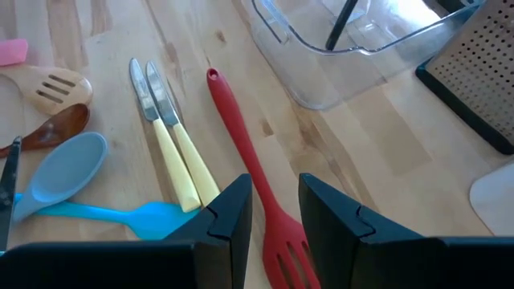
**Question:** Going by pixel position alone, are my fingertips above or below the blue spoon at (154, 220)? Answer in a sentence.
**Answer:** The fingertips appear above the blue spoon at (154, 220) in the picture.

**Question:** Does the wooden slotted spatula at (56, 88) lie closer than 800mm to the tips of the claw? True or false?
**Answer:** True.

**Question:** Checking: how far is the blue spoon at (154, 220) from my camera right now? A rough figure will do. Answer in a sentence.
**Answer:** In this image, the depth of the blue spoon at (154, 220) is roughly 250mm.

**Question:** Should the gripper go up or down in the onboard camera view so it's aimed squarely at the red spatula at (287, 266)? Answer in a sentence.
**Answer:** In the wrist camera image, pointing straight at the red spatula at (287, 266) requires the gripper to move down.

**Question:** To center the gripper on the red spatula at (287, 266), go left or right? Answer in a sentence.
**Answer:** In this image, the red spatula at (287, 266) sits on the gripper's right.

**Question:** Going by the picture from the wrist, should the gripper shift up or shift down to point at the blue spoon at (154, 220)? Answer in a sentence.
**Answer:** In the wrist camera image, pointing straight at the blue spoon at (154, 220) requires the gripper to move down.

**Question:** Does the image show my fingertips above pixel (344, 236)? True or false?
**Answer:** True.

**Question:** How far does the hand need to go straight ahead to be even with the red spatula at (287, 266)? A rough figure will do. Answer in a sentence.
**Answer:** For the fingertips to be even with the red spatula at (287, 266), the arm must advance 74mm.

